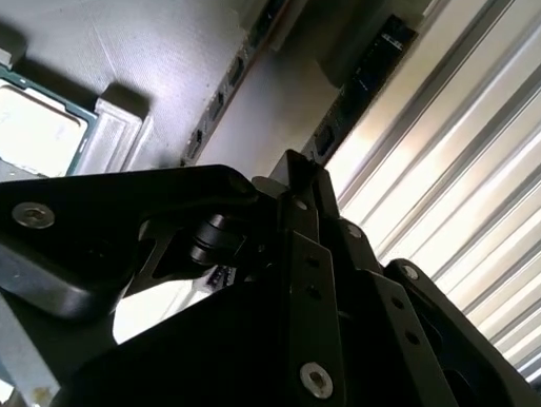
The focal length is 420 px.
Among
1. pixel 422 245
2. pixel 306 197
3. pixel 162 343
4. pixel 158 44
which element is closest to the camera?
pixel 162 343

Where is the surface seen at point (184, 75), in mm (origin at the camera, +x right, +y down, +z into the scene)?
(-33, -49, 160)

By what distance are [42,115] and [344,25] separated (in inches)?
4.59

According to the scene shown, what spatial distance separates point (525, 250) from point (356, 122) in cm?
15.8

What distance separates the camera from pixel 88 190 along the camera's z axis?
0.282 ft

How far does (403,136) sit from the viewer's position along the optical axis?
0.615 feet

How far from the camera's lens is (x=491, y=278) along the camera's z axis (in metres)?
0.24

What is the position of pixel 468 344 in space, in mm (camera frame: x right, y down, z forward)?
(45, 32, 94)

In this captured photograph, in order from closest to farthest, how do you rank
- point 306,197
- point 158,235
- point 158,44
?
point 158,235 < point 306,197 < point 158,44

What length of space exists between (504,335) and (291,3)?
0.844ft

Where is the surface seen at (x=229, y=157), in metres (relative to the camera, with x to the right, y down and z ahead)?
(-0.017, -0.020, 0.181)

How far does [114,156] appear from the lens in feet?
0.55

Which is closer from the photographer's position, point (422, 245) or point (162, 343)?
point (162, 343)

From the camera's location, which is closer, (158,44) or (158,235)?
(158,235)

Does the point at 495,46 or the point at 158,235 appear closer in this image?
the point at 158,235

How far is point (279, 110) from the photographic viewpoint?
0.17 meters

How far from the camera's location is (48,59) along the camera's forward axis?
6.06 inches

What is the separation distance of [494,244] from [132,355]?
0.22 meters

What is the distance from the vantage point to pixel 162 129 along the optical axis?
0.563ft

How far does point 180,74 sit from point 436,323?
0.12 m

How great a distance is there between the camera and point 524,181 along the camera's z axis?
20.5 centimetres

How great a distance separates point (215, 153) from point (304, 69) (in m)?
0.05

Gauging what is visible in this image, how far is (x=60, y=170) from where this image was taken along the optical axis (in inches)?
6.51
